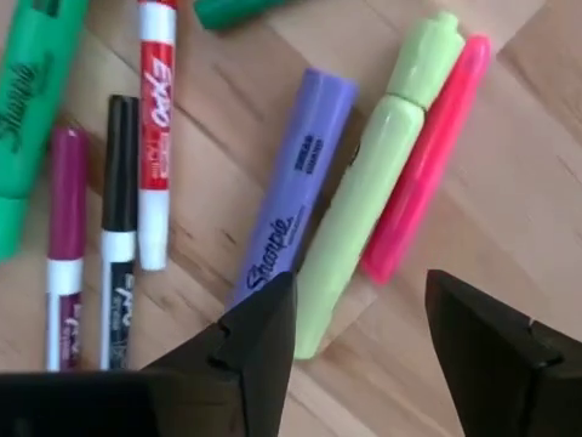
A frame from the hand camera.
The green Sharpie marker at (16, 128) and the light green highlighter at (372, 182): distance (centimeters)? 11.7 centimeters
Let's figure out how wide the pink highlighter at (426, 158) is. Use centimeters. 1.2 centimeters
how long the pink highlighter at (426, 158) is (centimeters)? 8.8 centimeters
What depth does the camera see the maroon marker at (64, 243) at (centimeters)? 13.8 centimeters
